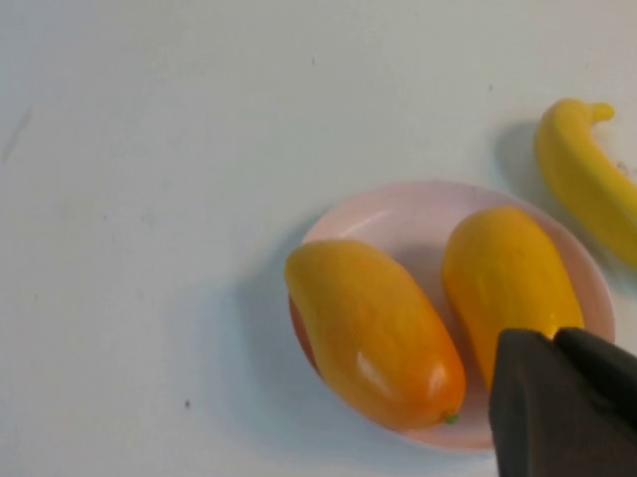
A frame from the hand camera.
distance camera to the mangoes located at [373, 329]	28.5 cm.
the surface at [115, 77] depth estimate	50.9 cm.
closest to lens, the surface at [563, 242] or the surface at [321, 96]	The surface at [563, 242].
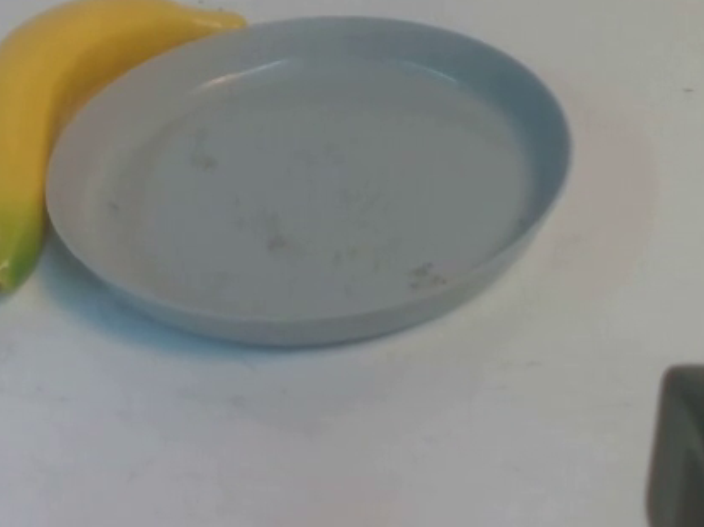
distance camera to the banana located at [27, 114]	36.6 cm.
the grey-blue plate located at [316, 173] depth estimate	37.3 cm.
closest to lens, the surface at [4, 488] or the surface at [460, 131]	The surface at [4, 488].
